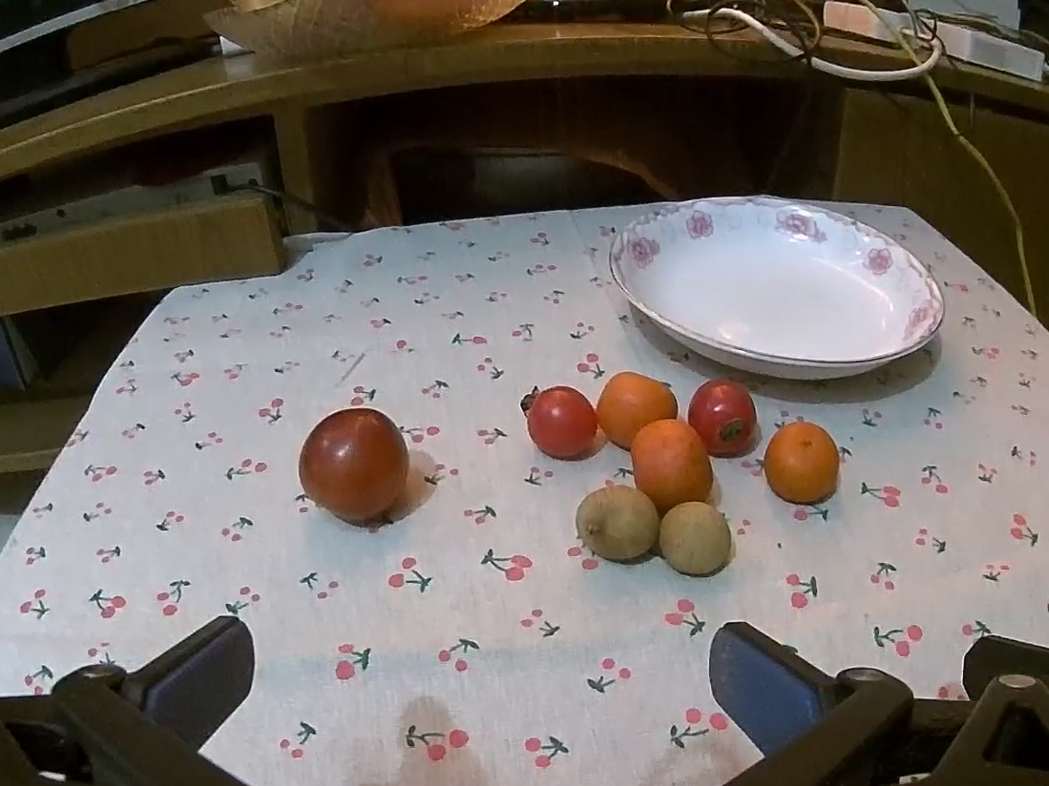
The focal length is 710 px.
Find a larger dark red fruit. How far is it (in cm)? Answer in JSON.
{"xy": [353, 464], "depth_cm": 26.2}
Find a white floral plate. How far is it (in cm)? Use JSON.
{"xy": [774, 294], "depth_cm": 37.4}
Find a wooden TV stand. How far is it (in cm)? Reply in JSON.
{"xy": [382, 76], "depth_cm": 40.3}
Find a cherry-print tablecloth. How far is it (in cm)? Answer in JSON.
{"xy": [478, 610], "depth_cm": 24.4}
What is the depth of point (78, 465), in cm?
31.8
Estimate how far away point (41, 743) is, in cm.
7.9
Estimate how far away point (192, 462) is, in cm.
31.5
